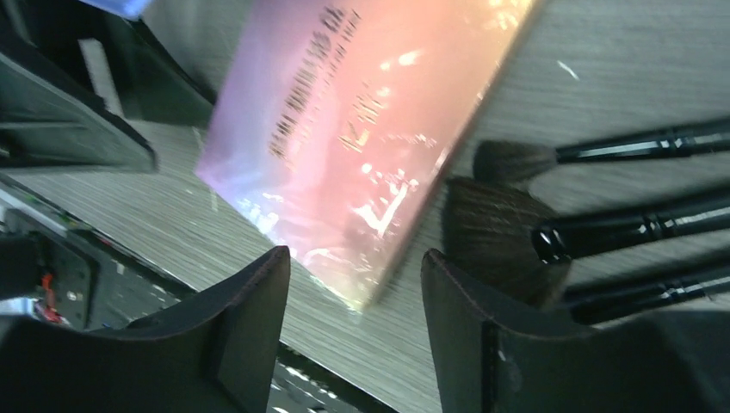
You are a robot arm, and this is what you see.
straight-line distance the point at (511, 318) to the point at (627, 254) (millimeters): 94
depth diff the point at (627, 254) - the point at (27, 385) (millimeters): 102
distance between the point at (678, 290) and the point at (651, 293) (millimeters): 8
the point at (511, 318) z distance from camera (millimeters): 76
the point at (256, 149) distance from lens (millimeters): 217
